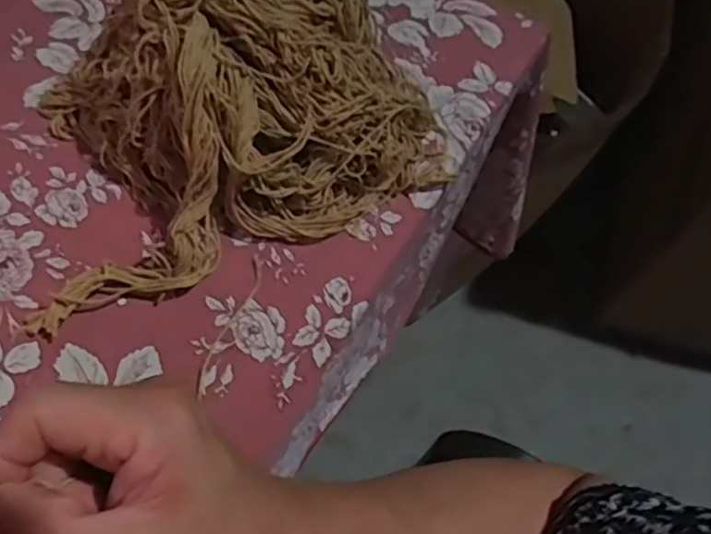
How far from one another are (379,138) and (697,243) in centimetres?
115.5

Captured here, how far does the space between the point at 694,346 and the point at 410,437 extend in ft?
2.68

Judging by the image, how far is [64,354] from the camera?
14.08 inches

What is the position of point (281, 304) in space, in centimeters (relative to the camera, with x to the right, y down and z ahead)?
(-4.6, 2.3, 39.4)

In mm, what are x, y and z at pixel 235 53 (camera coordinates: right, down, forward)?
(-73, -129, 384)

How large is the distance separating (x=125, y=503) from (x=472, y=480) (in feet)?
0.66

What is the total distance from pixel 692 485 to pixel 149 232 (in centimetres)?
134.7

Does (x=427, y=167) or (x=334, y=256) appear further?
(x=427, y=167)

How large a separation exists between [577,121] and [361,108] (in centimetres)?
70.3

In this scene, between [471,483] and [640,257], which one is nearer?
[471,483]

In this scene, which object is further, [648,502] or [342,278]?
[342,278]

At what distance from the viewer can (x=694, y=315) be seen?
1.53 m

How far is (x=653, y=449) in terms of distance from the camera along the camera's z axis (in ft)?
4.47

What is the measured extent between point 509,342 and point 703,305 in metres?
0.49

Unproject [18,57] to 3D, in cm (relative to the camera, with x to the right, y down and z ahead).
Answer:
(-25.8, -16.0, 46.8)

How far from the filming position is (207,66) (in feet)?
1.19

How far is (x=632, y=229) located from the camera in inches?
58.56

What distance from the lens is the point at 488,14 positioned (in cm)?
55.9

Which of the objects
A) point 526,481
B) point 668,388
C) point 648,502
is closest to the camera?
point 648,502

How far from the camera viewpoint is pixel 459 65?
0.52 meters

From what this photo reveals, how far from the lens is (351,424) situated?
3.776ft

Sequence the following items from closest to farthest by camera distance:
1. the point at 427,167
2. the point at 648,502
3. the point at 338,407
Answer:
1. the point at 648,502
2. the point at 427,167
3. the point at 338,407

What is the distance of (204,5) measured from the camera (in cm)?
37.2
